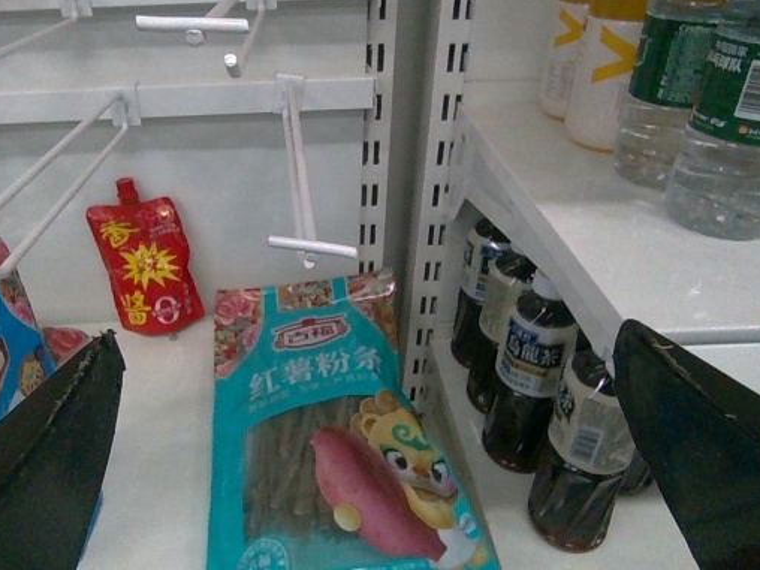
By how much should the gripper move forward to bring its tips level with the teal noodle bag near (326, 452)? 23.4 centimetres
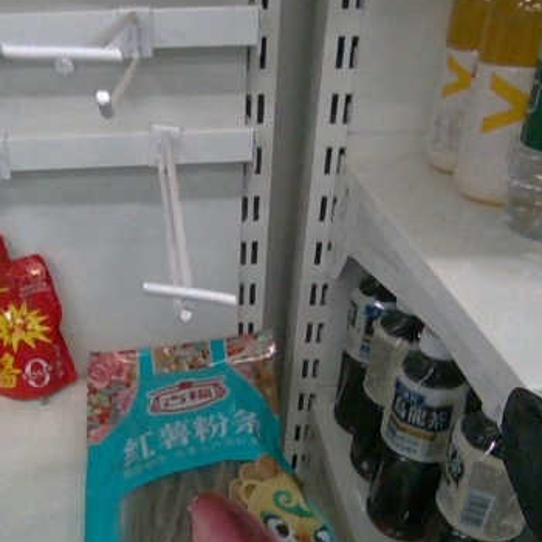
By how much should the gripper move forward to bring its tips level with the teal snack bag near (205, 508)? 24.3 centimetres
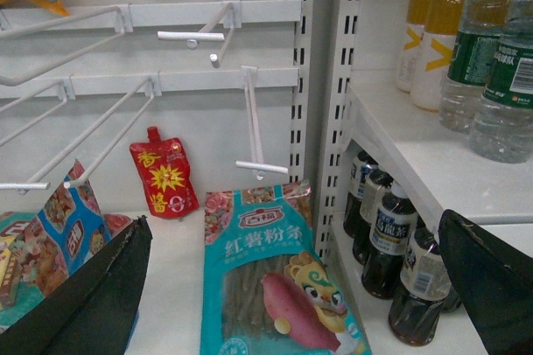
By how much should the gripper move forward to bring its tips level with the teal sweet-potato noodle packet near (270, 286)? 23.6 centimetres
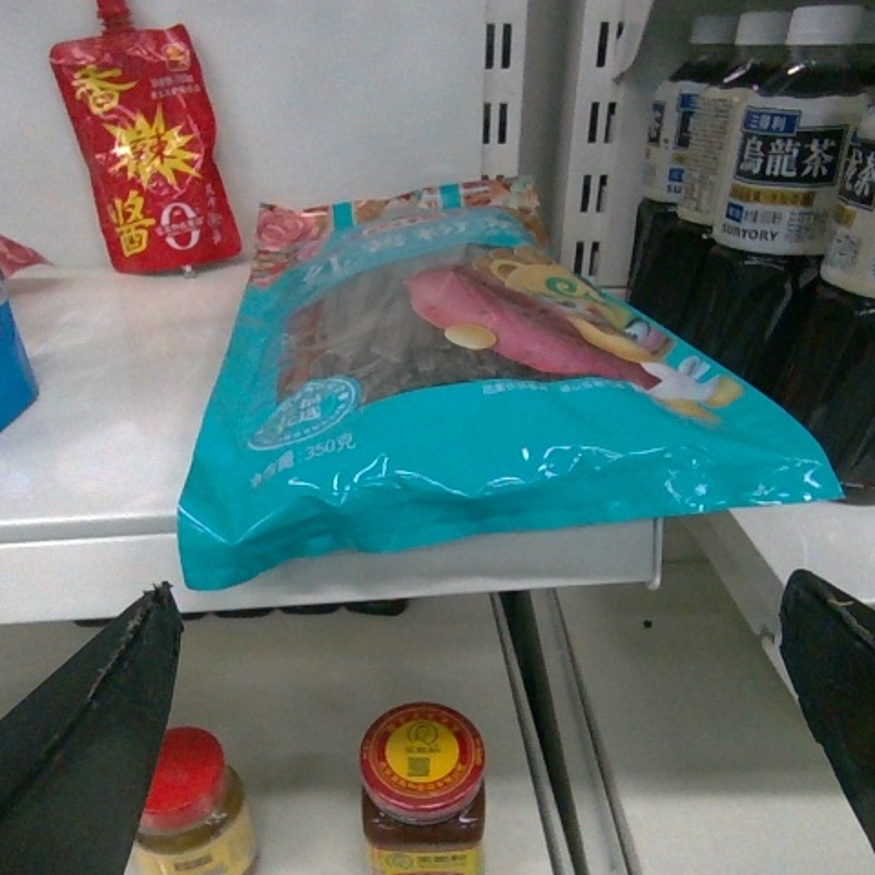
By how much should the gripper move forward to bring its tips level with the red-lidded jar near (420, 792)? 16.2 centimetres
